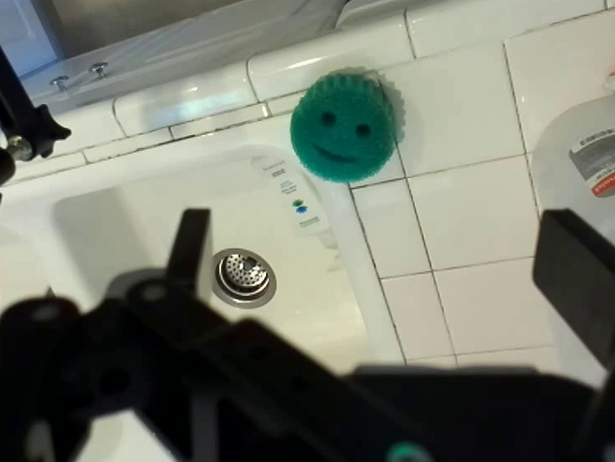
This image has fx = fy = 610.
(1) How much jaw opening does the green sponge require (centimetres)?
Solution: 9.4 centimeters wide.
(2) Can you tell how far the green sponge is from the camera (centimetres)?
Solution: The green sponge sits about 55.3 centimeters away.
